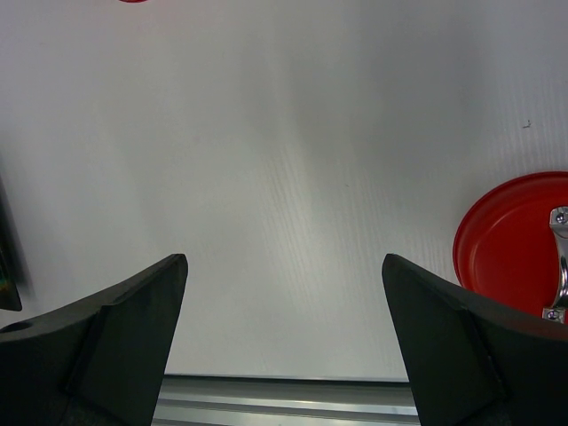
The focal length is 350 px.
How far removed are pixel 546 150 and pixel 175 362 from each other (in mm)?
379

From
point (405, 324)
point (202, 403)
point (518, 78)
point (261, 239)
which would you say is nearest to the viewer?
point (405, 324)

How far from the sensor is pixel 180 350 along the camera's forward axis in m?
0.36

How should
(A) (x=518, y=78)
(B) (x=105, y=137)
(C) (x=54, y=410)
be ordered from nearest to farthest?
(C) (x=54, y=410) → (A) (x=518, y=78) → (B) (x=105, y=137)

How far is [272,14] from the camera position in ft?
0.79

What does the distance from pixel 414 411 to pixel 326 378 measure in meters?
0.08

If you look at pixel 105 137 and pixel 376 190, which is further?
pixel 105 137

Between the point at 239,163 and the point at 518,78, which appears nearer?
the point at 518,78

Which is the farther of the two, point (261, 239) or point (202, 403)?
point (202, 403)

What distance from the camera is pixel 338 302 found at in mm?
287

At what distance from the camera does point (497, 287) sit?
223mm

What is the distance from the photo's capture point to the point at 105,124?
1.024 feet

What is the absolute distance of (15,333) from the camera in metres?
0.07

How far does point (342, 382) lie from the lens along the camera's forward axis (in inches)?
12.23

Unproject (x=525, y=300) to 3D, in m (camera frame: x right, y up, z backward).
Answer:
(0.151, -0.053, -0.218)

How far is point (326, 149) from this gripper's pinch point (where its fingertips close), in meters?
0.13

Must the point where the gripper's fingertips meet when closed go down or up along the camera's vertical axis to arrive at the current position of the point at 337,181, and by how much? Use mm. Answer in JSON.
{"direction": "up", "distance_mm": 46}

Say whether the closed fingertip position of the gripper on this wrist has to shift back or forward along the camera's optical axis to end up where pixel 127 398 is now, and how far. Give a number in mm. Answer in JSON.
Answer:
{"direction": "back", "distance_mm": 55}

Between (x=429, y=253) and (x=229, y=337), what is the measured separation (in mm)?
202

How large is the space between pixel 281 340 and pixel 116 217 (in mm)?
198

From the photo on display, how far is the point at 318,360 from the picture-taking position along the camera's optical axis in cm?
31.1

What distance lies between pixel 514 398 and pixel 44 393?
0.09 meters

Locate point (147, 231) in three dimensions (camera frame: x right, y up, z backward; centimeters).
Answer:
(-13.4, -1.4, -33.1)

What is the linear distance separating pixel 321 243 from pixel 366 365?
11.5 cm

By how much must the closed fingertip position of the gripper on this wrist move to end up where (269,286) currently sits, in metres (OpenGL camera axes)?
(-0.014, -0.041, -0.155)

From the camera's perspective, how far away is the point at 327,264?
11.04 inches

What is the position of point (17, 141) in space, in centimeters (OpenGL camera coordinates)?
(-27.8, 7.7, -35.3)
